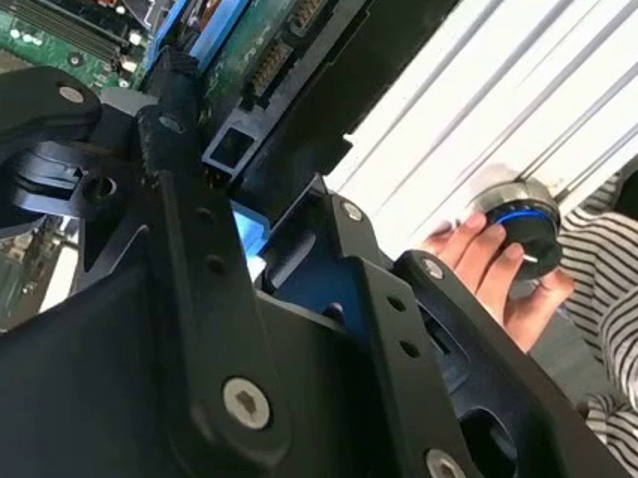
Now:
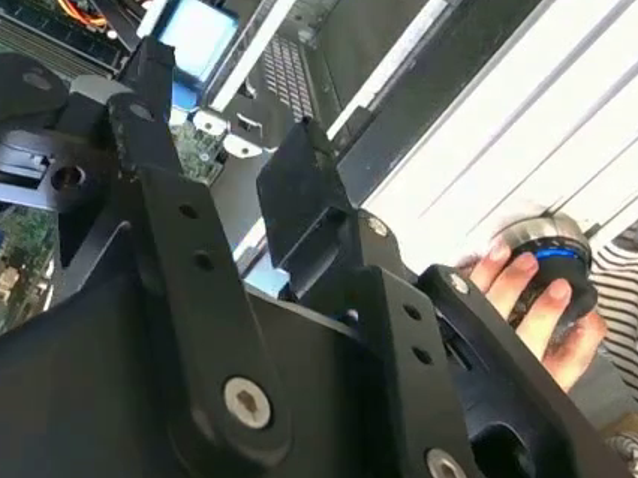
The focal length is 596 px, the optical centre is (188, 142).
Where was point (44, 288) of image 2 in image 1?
[57, 244]
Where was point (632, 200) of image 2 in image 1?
[597, 166]
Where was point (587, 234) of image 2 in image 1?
[557, 198]
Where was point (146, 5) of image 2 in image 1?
out of view
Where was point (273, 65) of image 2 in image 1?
hidden
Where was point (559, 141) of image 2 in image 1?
[528, 111]
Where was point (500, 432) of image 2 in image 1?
on the gripper
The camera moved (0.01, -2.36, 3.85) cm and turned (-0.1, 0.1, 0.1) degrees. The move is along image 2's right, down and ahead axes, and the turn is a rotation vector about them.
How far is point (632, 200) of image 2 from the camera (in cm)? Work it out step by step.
Match in image 1: (597, 166)
Lens distortion: too large to triangulate
Depth by eye ≈ 42.2 cm
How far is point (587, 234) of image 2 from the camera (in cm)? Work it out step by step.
Match in image 1: (557, 198)
Lens distortion: too large to triangulate
Depth by eye ≈ 44.1 cm
